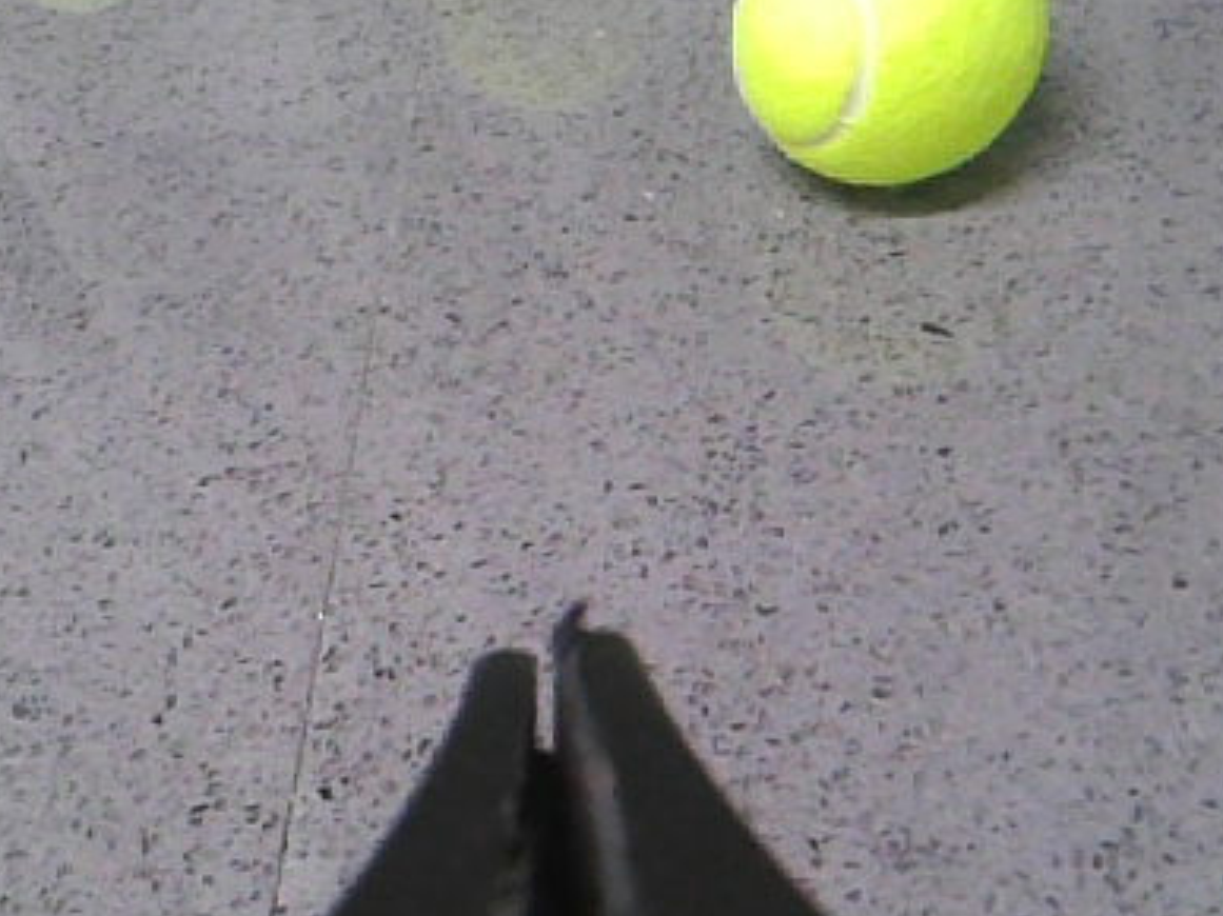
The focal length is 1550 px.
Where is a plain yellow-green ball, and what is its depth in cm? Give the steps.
Pixel: (892, 7)
Opposite edges: (734, 30), (1047, 30)
Apparent size = 1047 − 734 = 313 px
Actual size ≈ 6.5 cm
Depth = focal length × actual size ÷ apparent size = 1550 × 6.5 ÷ 313 = 32.2 cm
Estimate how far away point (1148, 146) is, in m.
0.354
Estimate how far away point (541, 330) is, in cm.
34.4
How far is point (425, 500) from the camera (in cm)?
31.4
